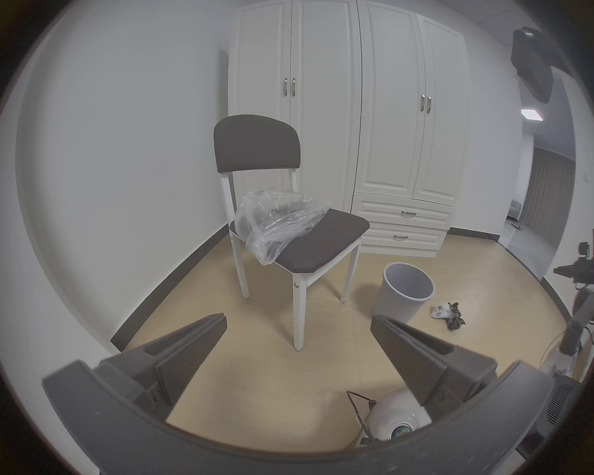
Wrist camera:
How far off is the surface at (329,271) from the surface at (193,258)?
0.902 meters

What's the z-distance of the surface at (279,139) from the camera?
Maybe 0.583 meters.

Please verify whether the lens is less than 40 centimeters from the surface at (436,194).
No

